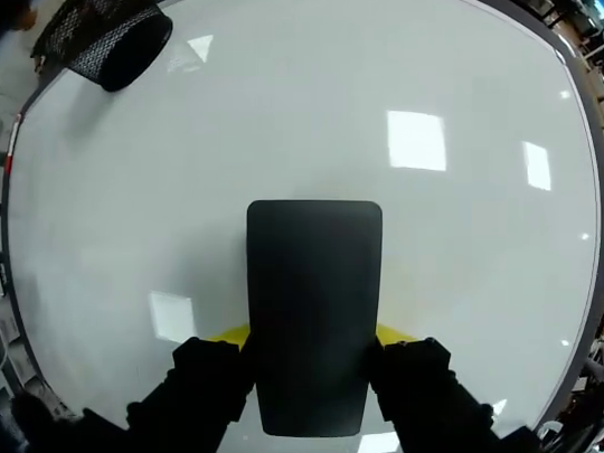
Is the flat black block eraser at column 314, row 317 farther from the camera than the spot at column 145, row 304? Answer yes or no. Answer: no
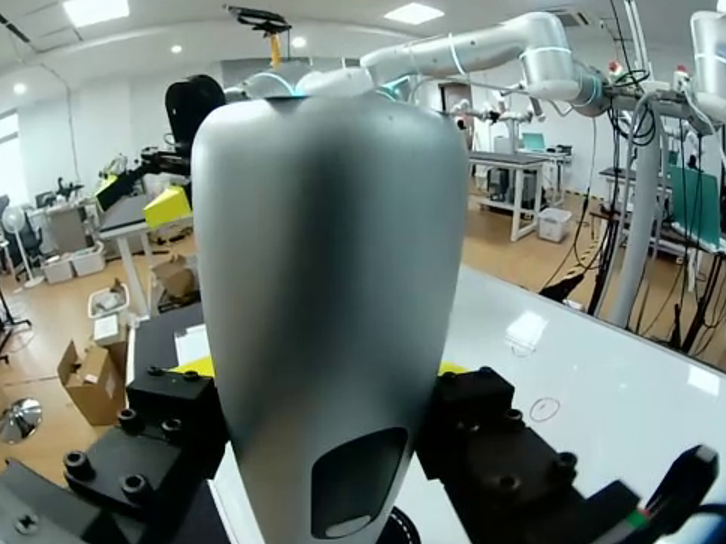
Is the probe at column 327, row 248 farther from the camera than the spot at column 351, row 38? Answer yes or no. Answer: no
